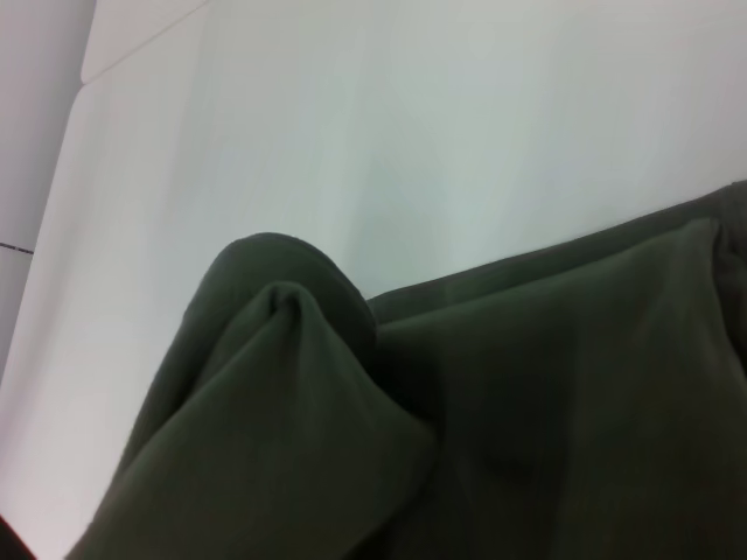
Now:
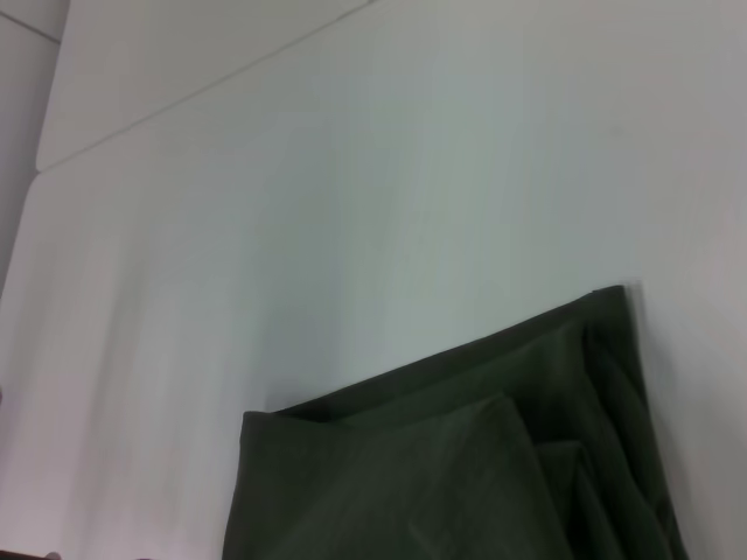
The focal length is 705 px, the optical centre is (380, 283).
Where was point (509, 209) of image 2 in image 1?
[624, 68]
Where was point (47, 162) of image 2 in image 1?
[92, 73]
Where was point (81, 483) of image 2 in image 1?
[109, 408]
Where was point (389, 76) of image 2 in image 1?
out of view
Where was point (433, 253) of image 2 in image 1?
[517, 133]
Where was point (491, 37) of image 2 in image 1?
out of view
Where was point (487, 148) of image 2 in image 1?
out of view
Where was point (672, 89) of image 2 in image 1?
out of view
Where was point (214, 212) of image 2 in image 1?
[257, 109]
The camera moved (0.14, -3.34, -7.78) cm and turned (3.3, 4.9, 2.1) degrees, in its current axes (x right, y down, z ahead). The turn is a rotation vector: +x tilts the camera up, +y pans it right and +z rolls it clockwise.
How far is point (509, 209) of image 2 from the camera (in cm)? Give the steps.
Same point in image 1: (624, 68)
Lens distortion: small
Without the rotation = (624, 68) rotated by (-3.3, -4.9, -2.1) degrees = (548, 109)
Parallax in y = 109 - 209 = -100 px
Pixels from centre = 109 - 283 = -174 px
Depth = (focal length * move down - pixels from centre * move ahead) / parallax = (705 * (-3.34) - (-174) * (-7.78)) / (-100) = (-2354.7 - 1353.72) / (-100) = -3708.42 / (-100) = 37.1 cm
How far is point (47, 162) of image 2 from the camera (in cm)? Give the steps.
Same point in image 1: (92, 73)
Lens distortion: small
Without the rotation = (92, 73) rotated by (-3.3, -4.9, -2.1) degrees = (17, 121)
Parallax in y = 121 - 162 = -41 px
Pixels from centre = 121 - 283 = -162 px
Depth = (focal length * move down - pixels from centre * move ahead) / parallax = (705 * (-3.34) - (-162) * (-7.78)) / (-41) = (-2354.7 - 1260.36) / (-41) = -3615.06 / (-41) = 88.2 cm
